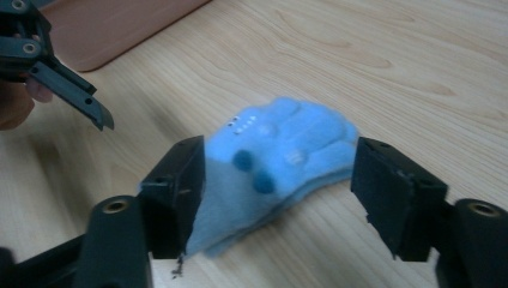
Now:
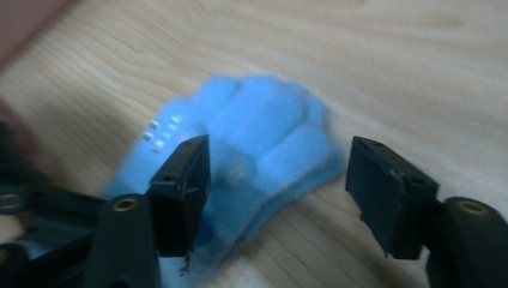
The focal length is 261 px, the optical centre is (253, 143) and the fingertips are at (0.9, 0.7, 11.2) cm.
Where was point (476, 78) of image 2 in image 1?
[457, 129]
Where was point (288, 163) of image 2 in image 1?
[329, 160]
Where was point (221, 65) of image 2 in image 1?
[283, 90]
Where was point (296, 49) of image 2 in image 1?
[339, 90]
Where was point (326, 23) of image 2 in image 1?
[362, 76]
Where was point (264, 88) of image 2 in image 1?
[318, 110]
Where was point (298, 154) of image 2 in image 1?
[336, 156]
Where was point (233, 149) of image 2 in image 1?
[293, 144]
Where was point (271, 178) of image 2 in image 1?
[316, 167]
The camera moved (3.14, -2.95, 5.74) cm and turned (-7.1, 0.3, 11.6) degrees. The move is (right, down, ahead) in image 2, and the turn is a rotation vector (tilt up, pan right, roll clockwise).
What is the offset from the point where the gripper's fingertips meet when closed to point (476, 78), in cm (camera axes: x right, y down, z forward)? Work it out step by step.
Same point in image 1: (457, 129)
Lens distortion: small
Corrected for the turn = (457, 129) rotated by (7.1, -0.3, -11.6) degrees = (449, 55)
Shift in x = 449 - 476 = -27 px
Pixels from centre = 449 - 253 = 196 px
Depth = (focal length × move right - pixels from centre × move ahead) / shift = (261 × 3.14 - 196 × 5.74) / (-27) = (819.54 - 1125.04) / (-27) = -305.5 / (-27) = 11.3 cm
Right of the camera = (x - centre x) × depth / focal length = (476 - 253) × 11.3 / 261 = 9.7 cm
Down from the camera = (y - centre y) × depth / focal length = (78 - 143) × 11.3 / 261 = -2.8 cm
From the fingertips = (right, down, depth) - fingertips = (9.7, -2.8, 11.3) - (0.9, 0.7, 11.2) = (8.8, -3.5, 0.1) cm
If I closed now, would that point be between the fingertips? no
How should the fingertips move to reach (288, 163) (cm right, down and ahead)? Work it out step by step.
Same point in image 1: (329, 160)
Lens distortion: small
Corrected for the turn = (329, 160) rotated by (7.1, -0.3, -11.6) degrees = (326, 112)
Shift in y = 112 - 163 = -51 px
Pixels from centre = 112 - 143 = -31 px
Depth = (focal length × move down - pixels from centre × move ahead) / shift = (261 × (-2.95) - (-31) × 5.74) / (-51) = (-769.95 - (-177.94)) / (-51) = -592.01 / (-51) = 11.6 cm
Right of the camera = (x - centre x) × depth / focal length = (288 - 253) × 11.6 / 261 = 1.6 cm
Down from the camera = (y - centre y) × depth / focal length = (163 - 143) × 11.6 / 261 = 0.9 cm
From the fingertips = (right, down, depth) - fingertips = (1.6, 0.9, 11.6) - (0.9, 0.7, 11.2) = (0.7, 0.2, 0.4) cm
If I closed now, would that point be between the fingertips? yes
